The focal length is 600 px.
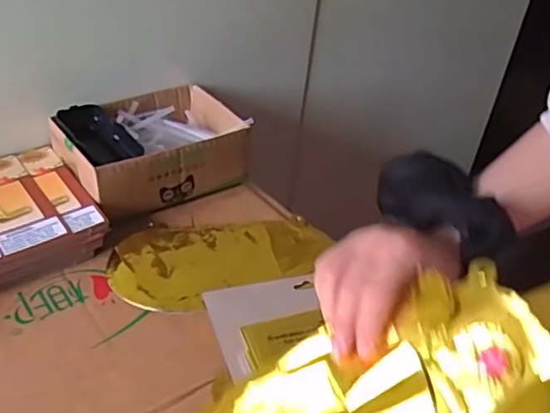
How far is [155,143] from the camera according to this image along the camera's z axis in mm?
652

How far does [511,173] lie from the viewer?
0.48 metres

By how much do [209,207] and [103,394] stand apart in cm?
26.0

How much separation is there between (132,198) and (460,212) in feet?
1.11

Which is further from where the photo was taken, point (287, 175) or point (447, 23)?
point (447, 23)

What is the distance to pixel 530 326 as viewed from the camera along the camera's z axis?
32.3 centimetres

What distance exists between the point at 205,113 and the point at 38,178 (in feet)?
0.70

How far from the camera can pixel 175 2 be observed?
0.76 metres

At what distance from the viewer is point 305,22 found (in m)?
0.79

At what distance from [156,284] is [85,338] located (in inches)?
3.30

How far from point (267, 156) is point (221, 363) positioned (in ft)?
1.47

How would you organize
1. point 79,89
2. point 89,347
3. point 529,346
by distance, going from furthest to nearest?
point 79,89 → point 89,347 → point 529,346

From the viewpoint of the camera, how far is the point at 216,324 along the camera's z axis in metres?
0.51

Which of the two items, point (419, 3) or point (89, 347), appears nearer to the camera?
point (89, 347)

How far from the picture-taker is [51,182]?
610 millimetres

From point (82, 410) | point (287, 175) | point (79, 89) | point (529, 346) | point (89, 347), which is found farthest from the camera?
point (287, 175)

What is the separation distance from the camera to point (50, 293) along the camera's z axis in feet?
1.74

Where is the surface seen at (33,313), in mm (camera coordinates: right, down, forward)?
(-210, 92, 509)

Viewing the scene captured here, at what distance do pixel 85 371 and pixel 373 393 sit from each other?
230 millimetres

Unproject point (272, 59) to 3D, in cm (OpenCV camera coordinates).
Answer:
(-0.3, -19.7, 80.4)

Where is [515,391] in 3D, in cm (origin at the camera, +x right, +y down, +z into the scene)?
(12.4, 9.5, 31.6)

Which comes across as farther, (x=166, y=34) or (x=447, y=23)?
(x=447, y=23)

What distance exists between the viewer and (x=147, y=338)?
495 mm
